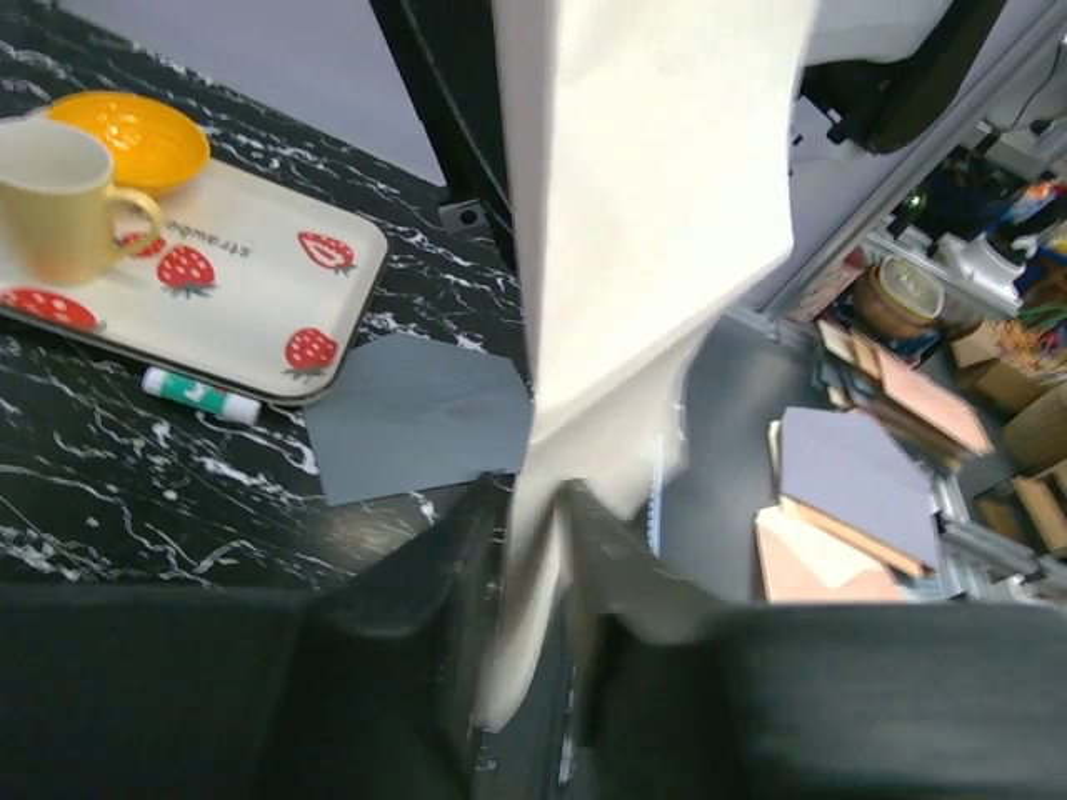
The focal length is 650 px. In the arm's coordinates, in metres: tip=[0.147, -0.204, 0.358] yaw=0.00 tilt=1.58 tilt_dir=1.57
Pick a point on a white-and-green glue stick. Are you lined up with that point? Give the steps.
White-and-green glue stick: at (195, 394)
Spot straight below the gripper: (315, 782)
Gap right in the image ≈ -0.147 m
Gap up in the image ≈ 0.248 m
Image right, in the arm's axes = (cos(yaw), sin(yaw)) = (cos(0.00), sin(0.00)) = (1.000, 0.000)
Image up, in the arm's axes = (-sin(yaw), cos(yaw)) = (0.000, 1.000)
Move = gap right · image right + gap up · image up = -0.147 · (1.000, 0.000) + 0.248 · (0.000, 1.000) = (-0.147, 0.248) m
Target = tip + move = (0.147, -0.204) + (-0.147, 0.248) = (0.000, 0.044) m
Length of the move = √((-0.147)² + 0.248²) = 0.288 m
Lined up (within 0.02 m)? 0.288 ≥ 0.02, so no
